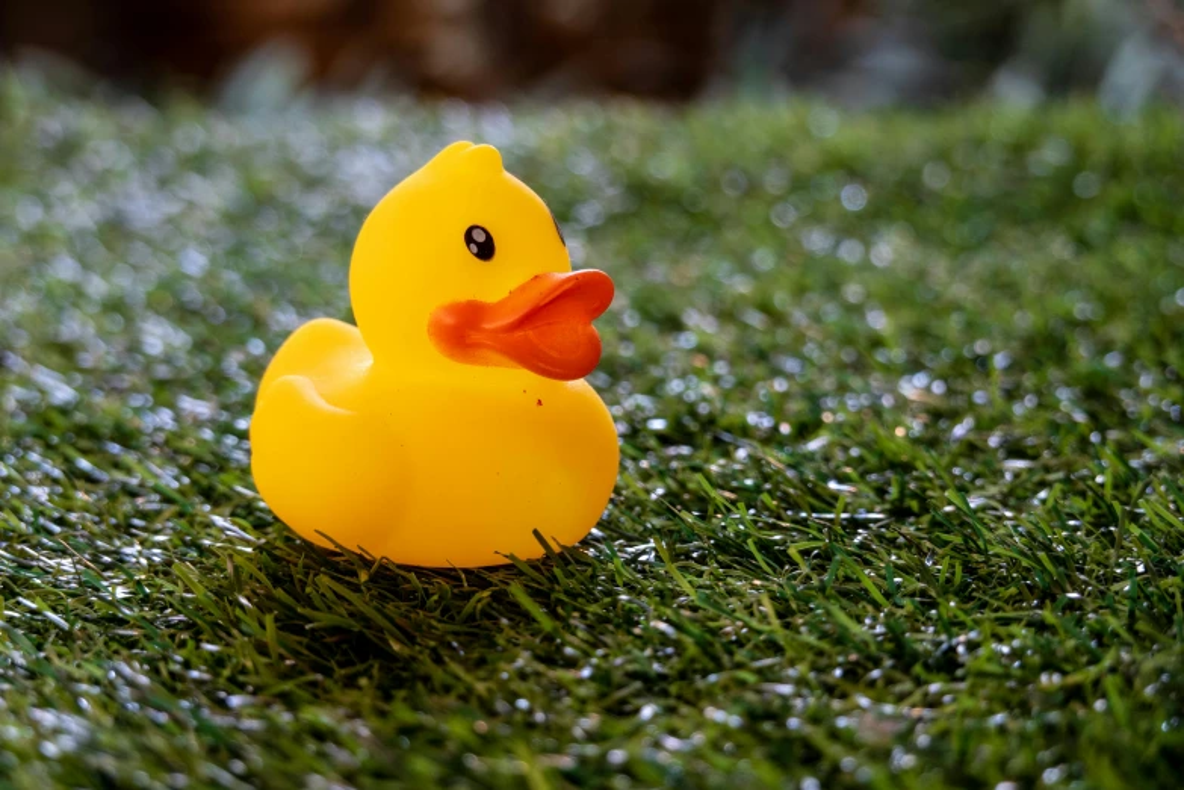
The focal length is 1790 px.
Give your best guess for how wide the yellow plastic toy at (445, 382) is. In inches, please. Answer in a sentence.

It's about 2.0 in across.

what depth is the yellow plastic toy at (445, 382) at
In inches, please. Tell me briefly.

8.8 in.

